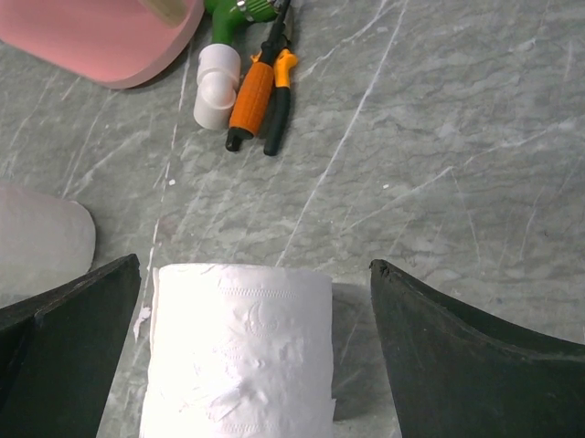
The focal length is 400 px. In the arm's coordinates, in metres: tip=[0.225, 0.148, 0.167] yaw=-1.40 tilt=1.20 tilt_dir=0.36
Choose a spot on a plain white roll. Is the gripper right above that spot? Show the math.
Plain white roll: pixel (26, 230)
Spot straight below the gripper: (359, 297)
Gap right in the picture ≈ -0.264 m
Gap up in the picture ≈ 0.062 m
Picture right, in the arm's axes = (cos(yaw), sin(yaw)) = (cos(-1.40), sin(-1.40)) = (0.170, -0.985)
Picture up, in the arm's axes = (-sin(yaw), cos(yaw)) = (0.985, 0.170)
Move = gap right · picture right + gap up · picture up = -0.264 · (0.170, -0.985) + 0.062 · (0.985, 0.170) = (0.016, 0.271) m
New position = tip + move = (0.225, 0.148) + (0.016, 0.271) = (0.241, 0.419) m
Length of the move = √(0.016² + 0.271²) = 0.271 m
Lined up (within 0.02 m)? 0.271 ≥ 0.02, so no
